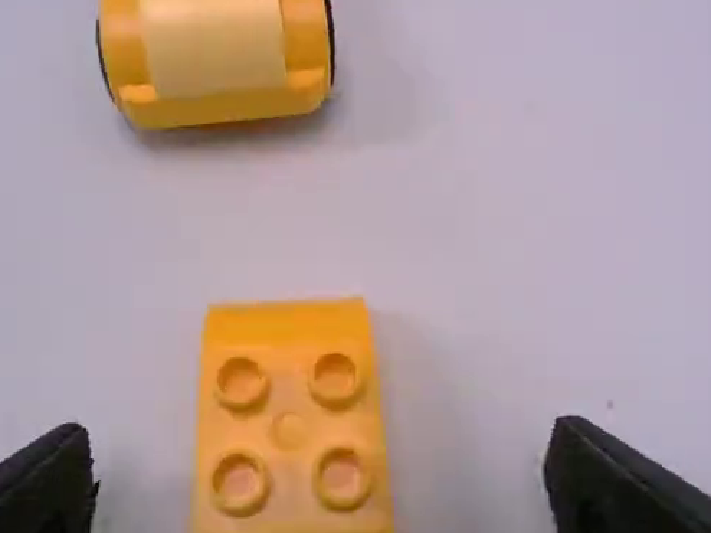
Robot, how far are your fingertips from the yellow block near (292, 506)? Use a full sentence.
Distance from the claw tips to the yellow block near (292, 506) is estimated at 1.0 centimetres.

